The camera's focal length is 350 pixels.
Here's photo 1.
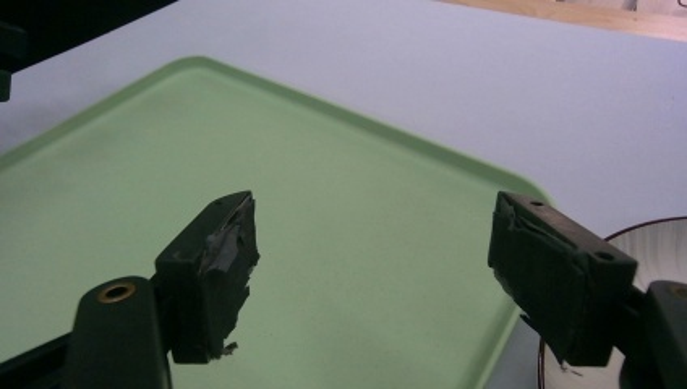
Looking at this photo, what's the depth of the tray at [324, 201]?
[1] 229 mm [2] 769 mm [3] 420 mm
1
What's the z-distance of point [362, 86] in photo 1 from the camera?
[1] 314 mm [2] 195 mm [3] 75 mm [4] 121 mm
1
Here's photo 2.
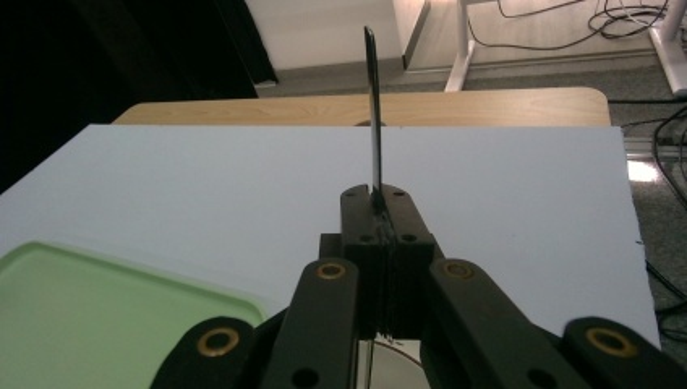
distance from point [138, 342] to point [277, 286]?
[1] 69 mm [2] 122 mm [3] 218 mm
2
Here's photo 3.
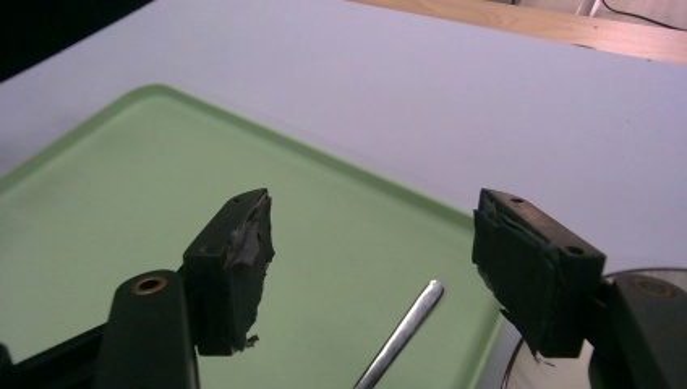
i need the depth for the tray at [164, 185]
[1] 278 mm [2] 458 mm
1
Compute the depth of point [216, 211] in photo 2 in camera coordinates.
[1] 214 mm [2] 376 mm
2
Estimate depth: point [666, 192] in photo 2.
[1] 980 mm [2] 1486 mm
1
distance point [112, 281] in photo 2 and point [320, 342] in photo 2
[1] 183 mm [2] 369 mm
2
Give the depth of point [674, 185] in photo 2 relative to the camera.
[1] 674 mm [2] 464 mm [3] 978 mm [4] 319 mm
3
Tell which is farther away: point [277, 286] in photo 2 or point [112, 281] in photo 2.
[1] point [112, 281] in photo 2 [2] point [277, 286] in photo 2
1
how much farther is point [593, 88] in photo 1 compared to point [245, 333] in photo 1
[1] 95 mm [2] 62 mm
1
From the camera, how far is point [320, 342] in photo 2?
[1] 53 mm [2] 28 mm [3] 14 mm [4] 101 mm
1
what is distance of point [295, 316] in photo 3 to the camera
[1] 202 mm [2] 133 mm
1
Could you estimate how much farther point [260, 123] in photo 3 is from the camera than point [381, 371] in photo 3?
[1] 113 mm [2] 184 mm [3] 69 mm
1
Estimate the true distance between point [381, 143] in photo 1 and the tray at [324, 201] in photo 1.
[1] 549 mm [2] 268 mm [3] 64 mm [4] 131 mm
3
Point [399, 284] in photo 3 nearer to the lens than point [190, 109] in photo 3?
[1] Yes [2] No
1
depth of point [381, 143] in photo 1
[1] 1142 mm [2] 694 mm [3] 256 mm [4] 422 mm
3
